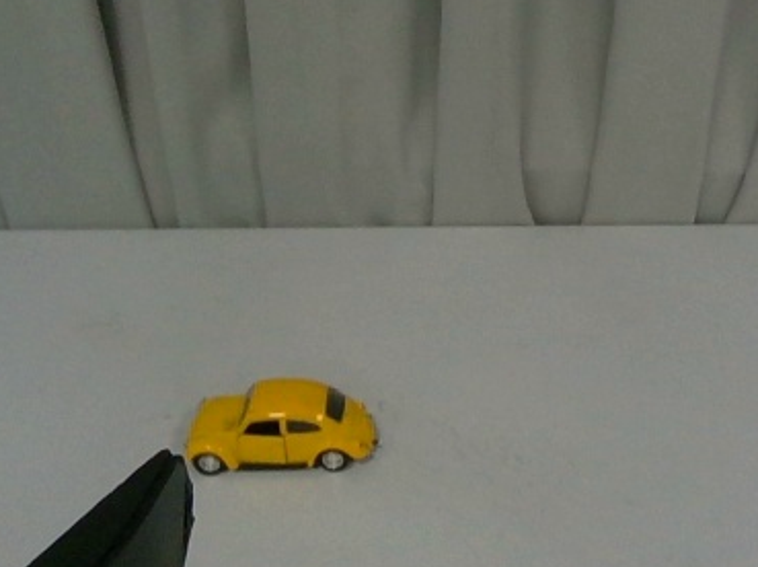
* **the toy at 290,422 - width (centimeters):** 5
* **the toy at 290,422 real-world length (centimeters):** 10
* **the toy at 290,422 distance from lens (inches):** 17
